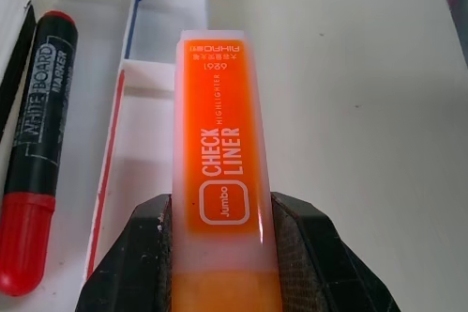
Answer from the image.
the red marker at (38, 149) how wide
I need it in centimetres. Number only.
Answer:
1.7
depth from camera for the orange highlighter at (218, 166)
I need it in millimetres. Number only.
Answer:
100
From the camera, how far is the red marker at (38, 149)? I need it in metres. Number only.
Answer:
0.138
